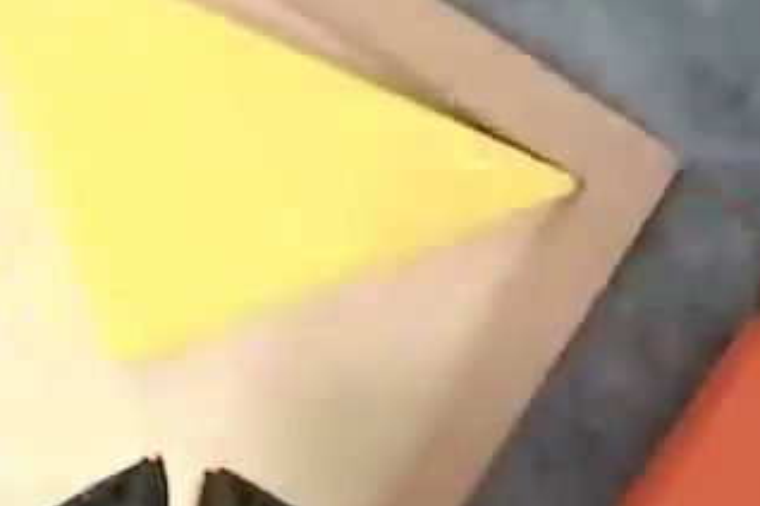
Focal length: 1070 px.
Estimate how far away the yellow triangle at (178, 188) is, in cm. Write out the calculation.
True span ≈ 4.9 cm
Opposite edges: (107, 345), (251, 30)
Span in the image = √((251 − 107)² + (345 − 30)²) = 346 px
Depth = focal length × true span ÷ span in the image = 1070 × 4.9 ÷ 346 = 15.2 cm
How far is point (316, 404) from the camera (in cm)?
15.7
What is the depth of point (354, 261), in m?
0.154
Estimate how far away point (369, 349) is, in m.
0.156
